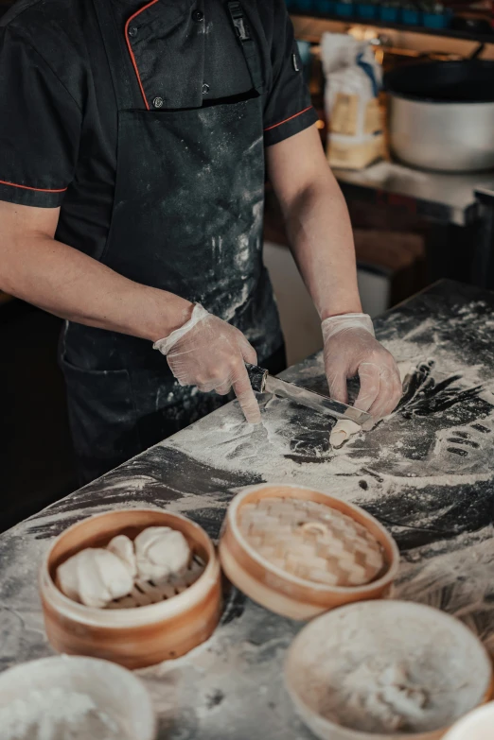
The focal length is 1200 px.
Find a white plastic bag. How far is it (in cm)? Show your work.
Pixel: (352, 101)
Opposite edges: (345, 34), (358, 168)
Size in pixels = √((358 - 345)² + (168 - 34)²) = 135 px
Actual size ≈ 27.7 cm
Distance = focal length × actual size / size in pixels = 1200 × 27.7 / 135 = 246.2 cm
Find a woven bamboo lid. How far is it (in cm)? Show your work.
Pixel: (305, 550)
Opposite edges: (223, 533), (396, 569)
Size in pixels = √((396 - 223)² + (569 - 533)²) = 177 px
Actual size ≈ 17.3 cm
Distance = focal length × actual size / size in pixels = 1200 × 17.3 / 177 = 117.3 cm
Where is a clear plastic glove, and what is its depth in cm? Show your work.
Pixel: (212, 358)
Opposite edges: (180, 328), (259, 410)
Size in pixels = √((259 - 180)² + (410 - 328)²) = 114 px
Actual size ≈ 14.5 cm
Distance = focal length × actual size / size in pixels = 1200 × 14.5 / 114 = 152.6 cm
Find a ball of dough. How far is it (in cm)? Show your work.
Pixel: (94, 577)
Opposite edges: (57, 576), (132, 580)
Size in pixels = √((132 - 57)² + (580 - 576)²) = 75 px
Actual size ≈ 7.3 cm
Distance = focal length × actual size / size in pixels = 1200 × 7.3 / 75 = 116.8 cm
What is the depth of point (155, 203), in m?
1.61
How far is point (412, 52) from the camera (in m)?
2.74
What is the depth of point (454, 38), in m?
2.60
